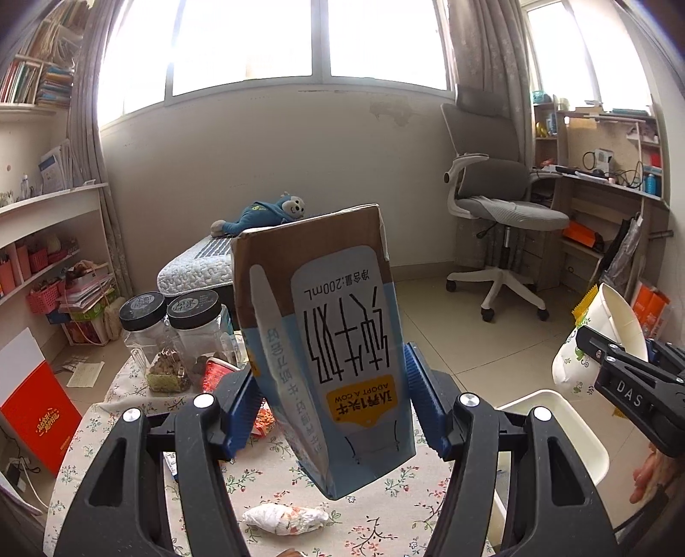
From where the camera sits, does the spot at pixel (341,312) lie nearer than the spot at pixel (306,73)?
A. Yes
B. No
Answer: A
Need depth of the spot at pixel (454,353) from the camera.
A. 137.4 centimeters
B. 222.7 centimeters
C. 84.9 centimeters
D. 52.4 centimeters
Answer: C
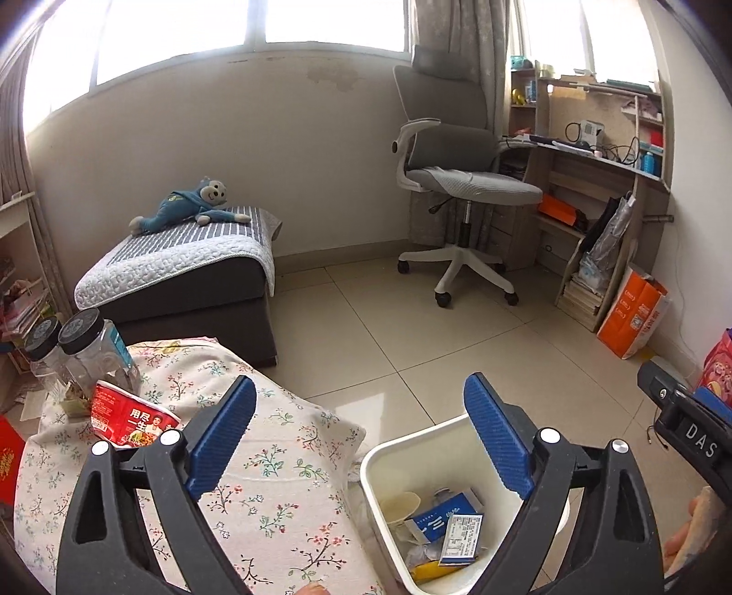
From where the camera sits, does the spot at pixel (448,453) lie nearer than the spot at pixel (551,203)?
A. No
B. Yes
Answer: B
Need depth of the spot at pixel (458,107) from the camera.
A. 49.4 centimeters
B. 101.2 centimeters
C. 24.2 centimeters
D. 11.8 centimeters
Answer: B
